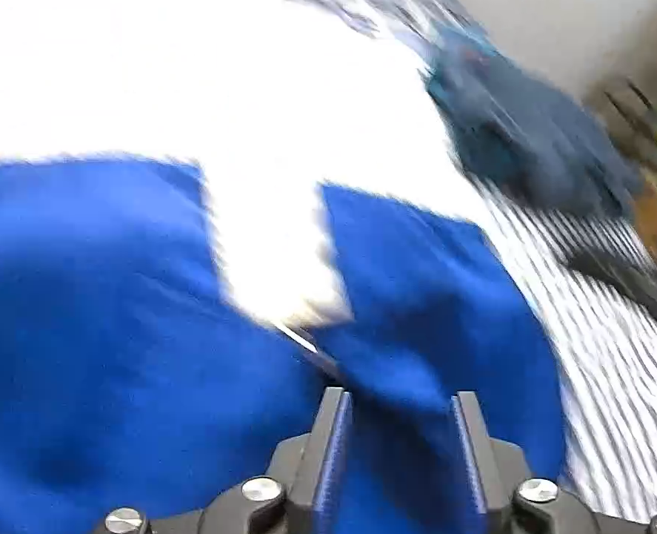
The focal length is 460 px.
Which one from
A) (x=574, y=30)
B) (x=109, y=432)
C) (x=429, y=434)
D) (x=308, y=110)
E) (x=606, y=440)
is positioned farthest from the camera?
(x=574, y=30)

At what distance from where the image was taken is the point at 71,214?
0.167 meters

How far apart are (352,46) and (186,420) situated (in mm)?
516

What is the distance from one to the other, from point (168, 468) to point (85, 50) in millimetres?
353

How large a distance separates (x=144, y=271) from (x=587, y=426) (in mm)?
330

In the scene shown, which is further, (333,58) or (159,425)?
(333,58)

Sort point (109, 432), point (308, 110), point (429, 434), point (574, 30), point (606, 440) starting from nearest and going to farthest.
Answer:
1. point (109, 432)
2. point (429, 434)
3. point (606, 440)
4. point (308, 110)
5. point (574, 30)

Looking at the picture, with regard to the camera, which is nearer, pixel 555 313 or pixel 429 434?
pixel 429 434

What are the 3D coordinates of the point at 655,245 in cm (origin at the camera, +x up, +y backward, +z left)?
(11.7, -164.3, -142.8)

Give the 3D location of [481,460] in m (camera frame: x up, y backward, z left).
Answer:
(-0.040, -0.084, -0.031)

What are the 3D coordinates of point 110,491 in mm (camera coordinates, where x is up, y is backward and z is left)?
(-72, -128, 76)

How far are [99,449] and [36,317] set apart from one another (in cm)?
5.1

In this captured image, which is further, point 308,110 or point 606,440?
point 308,110

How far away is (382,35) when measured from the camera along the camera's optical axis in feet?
2.079

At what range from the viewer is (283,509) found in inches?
3.04

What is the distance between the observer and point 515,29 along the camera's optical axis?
5.687ft

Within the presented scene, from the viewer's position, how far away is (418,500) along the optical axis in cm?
16.7

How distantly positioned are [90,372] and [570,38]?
7.728 ft

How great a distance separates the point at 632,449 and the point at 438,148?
1.139 feet

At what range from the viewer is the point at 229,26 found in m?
0.446

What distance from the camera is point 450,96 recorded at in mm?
472

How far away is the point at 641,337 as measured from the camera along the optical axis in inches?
16.52

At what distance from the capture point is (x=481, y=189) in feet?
1.438
